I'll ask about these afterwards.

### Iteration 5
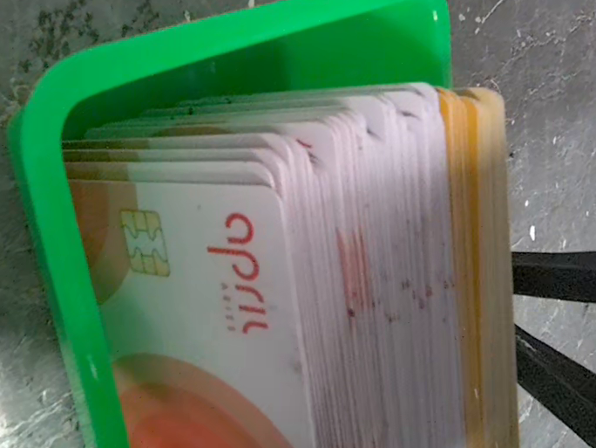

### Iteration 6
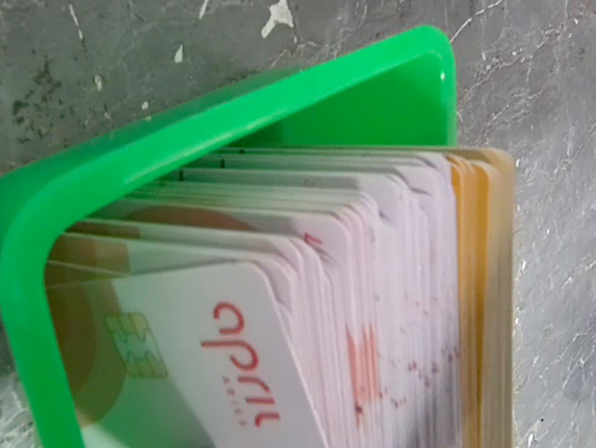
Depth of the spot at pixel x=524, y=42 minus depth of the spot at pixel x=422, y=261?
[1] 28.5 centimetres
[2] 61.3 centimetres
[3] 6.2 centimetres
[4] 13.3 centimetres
4

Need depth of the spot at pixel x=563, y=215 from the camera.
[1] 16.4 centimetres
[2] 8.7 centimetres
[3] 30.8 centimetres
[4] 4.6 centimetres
3

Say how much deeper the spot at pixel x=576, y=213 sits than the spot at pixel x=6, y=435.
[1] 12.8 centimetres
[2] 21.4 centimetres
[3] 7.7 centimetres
2

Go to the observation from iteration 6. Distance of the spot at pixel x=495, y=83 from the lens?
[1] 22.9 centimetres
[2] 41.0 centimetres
1

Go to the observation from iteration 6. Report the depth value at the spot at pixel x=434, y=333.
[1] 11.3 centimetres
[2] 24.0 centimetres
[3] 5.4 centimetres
1

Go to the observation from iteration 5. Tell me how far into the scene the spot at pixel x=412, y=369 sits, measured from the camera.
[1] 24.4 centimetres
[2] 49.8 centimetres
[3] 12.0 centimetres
3

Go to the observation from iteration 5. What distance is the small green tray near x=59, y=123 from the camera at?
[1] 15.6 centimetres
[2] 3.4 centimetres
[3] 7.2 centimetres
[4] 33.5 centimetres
3

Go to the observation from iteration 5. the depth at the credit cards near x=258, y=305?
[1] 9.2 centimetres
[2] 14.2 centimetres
1

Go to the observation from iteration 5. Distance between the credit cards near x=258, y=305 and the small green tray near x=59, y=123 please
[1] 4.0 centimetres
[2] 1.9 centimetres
1

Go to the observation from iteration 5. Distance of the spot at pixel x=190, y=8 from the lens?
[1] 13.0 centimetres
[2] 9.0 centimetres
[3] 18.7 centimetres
1

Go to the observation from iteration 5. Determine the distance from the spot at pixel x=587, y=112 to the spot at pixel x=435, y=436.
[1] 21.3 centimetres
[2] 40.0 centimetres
1

